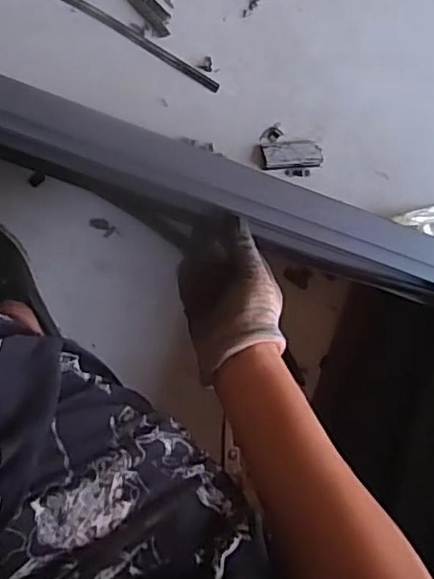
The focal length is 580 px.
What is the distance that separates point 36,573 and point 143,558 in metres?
0.06

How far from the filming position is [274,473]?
452 millimetres

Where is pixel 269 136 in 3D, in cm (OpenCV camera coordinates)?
(6.4, -19.3, 70.7)

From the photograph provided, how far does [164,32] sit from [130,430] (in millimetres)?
465

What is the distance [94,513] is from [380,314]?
0.48 m

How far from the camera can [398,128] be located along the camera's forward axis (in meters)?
0.76

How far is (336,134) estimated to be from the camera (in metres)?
0.73

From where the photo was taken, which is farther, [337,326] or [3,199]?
[337,326]

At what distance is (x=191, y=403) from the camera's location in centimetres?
69.4

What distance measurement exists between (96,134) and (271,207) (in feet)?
0.53

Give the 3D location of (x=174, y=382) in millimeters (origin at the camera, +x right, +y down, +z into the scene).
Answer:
(-53, 99, 696)

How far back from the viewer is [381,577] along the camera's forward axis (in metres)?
0.40

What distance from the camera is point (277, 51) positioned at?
69.0 centimetres

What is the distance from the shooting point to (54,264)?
0.66 meters

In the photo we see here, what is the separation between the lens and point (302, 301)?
2.471ft

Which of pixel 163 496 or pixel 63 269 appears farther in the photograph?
pixel 63 269

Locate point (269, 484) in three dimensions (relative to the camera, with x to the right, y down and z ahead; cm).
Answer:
(3.2, 13.0, 45.1)

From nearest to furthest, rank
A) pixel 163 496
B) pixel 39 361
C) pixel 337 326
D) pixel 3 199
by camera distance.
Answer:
pixel 39 361 < pixel 163 496 < pixel 3 199 < pixel 337 326

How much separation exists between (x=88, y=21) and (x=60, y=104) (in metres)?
0.25

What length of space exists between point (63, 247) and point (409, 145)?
46.3 centimetres

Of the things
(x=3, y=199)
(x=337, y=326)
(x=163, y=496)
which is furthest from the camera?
(x=337, y=326)

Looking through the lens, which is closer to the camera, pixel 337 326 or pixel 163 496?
pixel 163 496

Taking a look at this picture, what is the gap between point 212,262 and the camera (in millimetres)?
539
